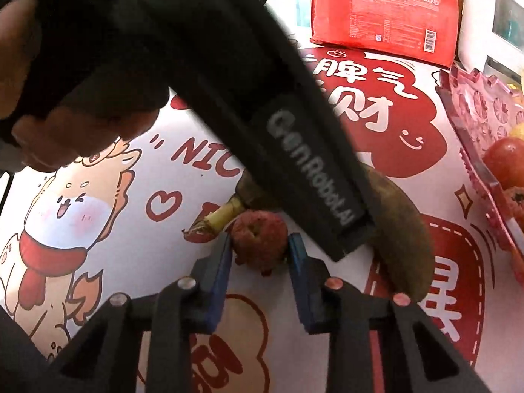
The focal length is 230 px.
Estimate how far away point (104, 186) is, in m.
0.184
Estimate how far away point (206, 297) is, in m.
0.070
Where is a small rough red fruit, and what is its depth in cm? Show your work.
Position in the image: (258, 233)
Opposite edges: (231, 228), (286, 249)
Apparent size = √((286 − 231)² + (249 − 228)²) = 59 px
Physical size ≈ 2.9 cm
Depth = focal length × physical size / apparent size = 230 × 2.9 / 59 = 11.3 cm
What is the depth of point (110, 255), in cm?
13.7
